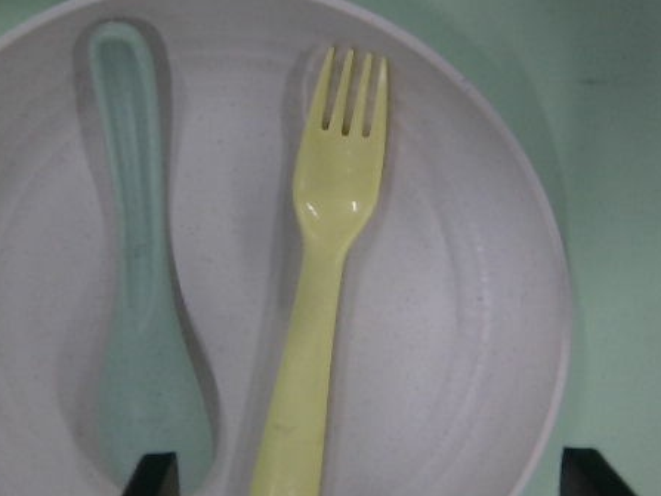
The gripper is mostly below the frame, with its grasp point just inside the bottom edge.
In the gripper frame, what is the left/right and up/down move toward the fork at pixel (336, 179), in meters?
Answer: Left: 0.006 m and up: 0.067 m.
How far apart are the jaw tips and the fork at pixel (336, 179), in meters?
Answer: 0.082 m.
